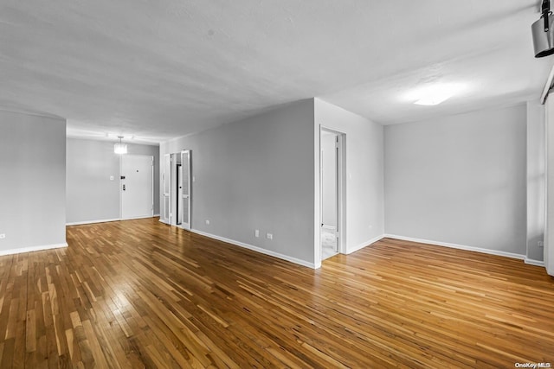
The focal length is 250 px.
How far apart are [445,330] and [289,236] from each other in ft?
7.76

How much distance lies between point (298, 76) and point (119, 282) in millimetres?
3540

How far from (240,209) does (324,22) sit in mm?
3833

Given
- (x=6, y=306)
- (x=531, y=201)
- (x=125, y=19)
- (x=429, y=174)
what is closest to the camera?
(x=125, y=19)

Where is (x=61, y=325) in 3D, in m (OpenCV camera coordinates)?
(-2.03, 1.33, 2.31)

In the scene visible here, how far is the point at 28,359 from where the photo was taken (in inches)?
73.9

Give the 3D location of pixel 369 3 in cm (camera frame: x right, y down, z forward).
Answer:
(64, -127, 172)

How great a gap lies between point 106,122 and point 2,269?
3.08 metres

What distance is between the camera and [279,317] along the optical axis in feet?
8.01

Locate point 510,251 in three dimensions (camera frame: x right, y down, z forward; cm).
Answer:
(410, 119, 432)

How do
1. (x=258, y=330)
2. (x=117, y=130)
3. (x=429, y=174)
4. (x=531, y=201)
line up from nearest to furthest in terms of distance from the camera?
(x=258, y=330), (x=531, y=201), (x=429, y=174), (x=117, y=130)

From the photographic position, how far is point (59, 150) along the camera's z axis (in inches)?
198

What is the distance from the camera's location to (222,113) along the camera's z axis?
463 centimetres

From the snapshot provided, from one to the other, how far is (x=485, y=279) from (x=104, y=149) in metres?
9.89

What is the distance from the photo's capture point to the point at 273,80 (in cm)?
307

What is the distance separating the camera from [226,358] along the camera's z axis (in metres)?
1.88

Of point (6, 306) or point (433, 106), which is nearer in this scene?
point (6, 306)

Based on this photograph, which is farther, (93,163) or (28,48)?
(93,163)

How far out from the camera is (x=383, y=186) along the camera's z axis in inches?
229

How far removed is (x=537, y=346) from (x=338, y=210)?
9.49 ft

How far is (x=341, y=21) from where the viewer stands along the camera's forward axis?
1.91m

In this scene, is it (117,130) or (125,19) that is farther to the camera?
(117,130)

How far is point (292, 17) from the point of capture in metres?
1.86
